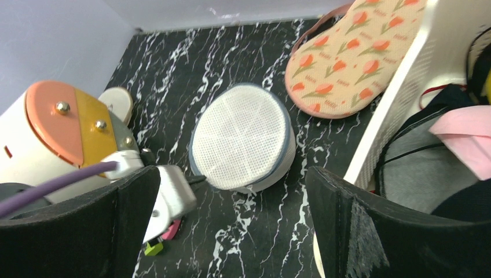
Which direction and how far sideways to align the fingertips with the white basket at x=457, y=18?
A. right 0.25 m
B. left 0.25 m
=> A
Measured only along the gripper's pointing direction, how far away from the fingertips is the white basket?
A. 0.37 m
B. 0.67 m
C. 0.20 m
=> C
